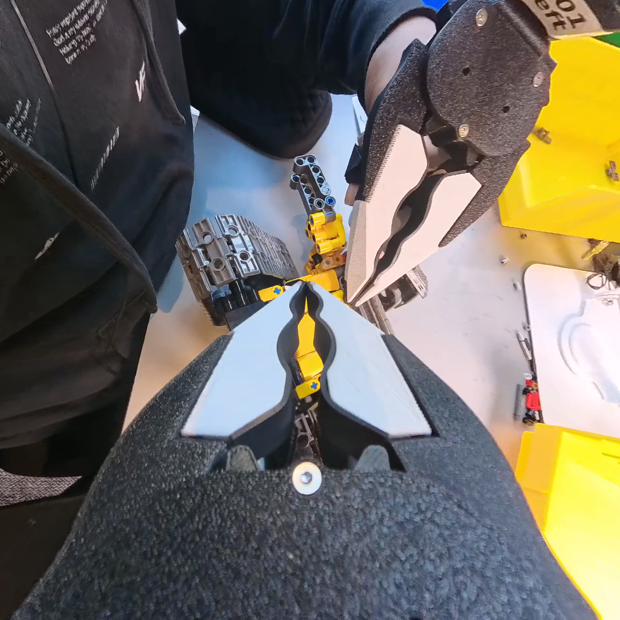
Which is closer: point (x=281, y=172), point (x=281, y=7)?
point (x=281, y=7)

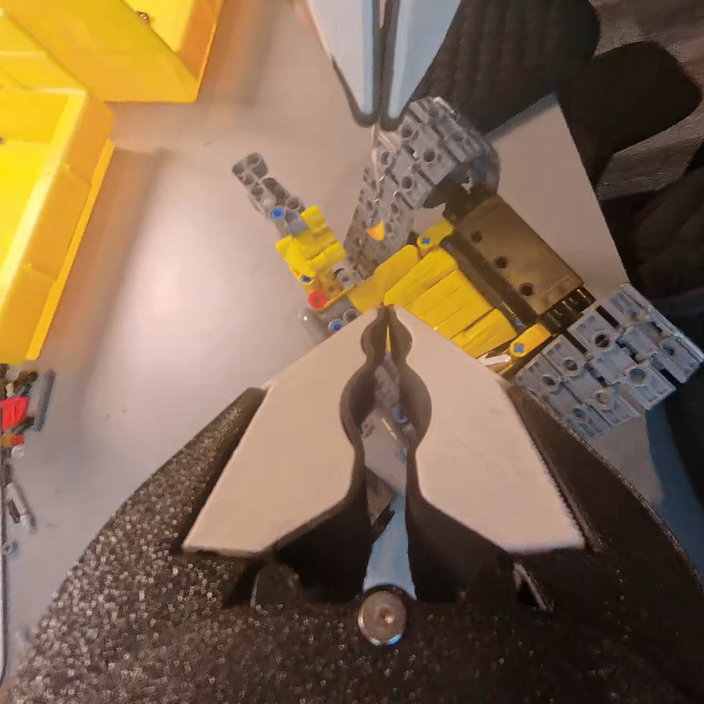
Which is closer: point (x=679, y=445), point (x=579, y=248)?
point (x=679, y=445)

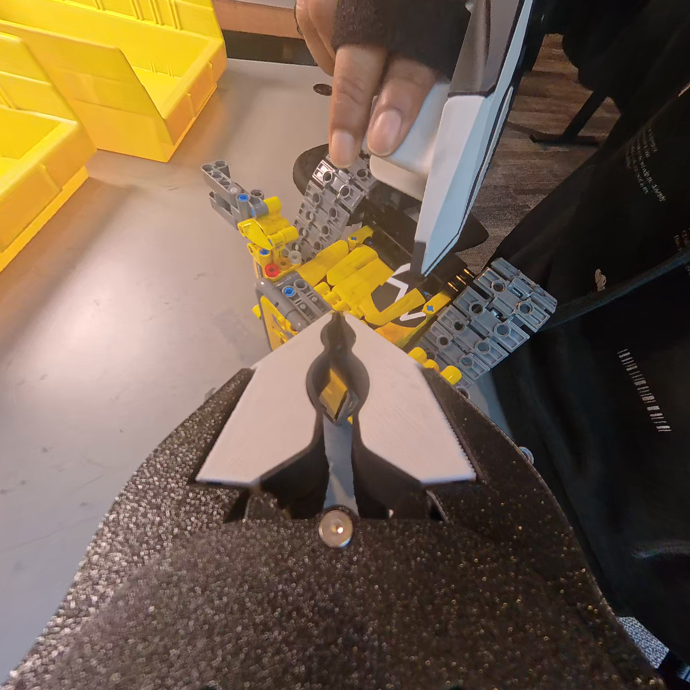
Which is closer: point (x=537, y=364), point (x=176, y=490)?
point (x=176, y=490)

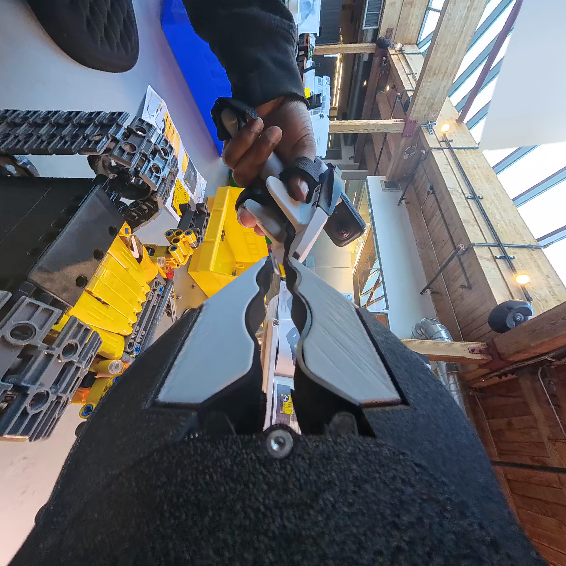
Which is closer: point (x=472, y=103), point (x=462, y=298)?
point (x=462, y=298)

